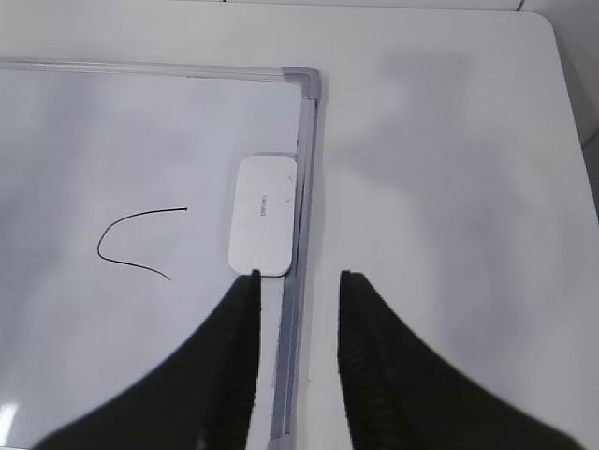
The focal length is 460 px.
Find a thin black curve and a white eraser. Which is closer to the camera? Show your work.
Thin black curve: pixel (171, 210), depth ≈ 49.1 cm
White eraser: pixel (260, 241), depth ≈ 44.1 cm
Comparison: 44.1 < 49.1
Closer to the camera: white eraser
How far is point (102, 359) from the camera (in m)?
0.425
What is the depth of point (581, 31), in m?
0.629
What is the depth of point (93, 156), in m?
0.523
